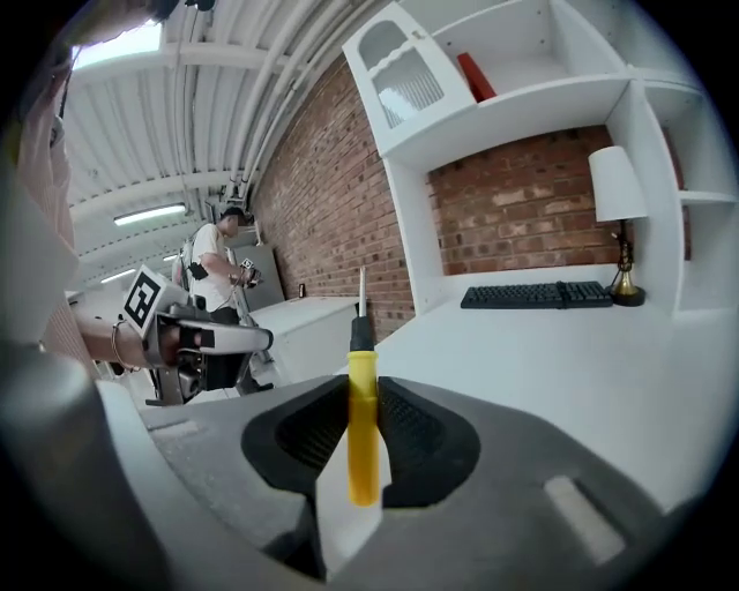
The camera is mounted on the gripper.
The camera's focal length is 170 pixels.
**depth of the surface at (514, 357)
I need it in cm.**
Estimated at 24.2 cm.

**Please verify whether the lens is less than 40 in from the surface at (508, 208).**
Yes

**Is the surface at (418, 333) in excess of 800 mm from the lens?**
No

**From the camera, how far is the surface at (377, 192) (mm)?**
Its depth is about 858 mm.

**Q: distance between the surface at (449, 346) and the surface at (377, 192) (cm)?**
It's about 84.8 cm.

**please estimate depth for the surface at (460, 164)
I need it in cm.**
It's about 54.1 cm away.

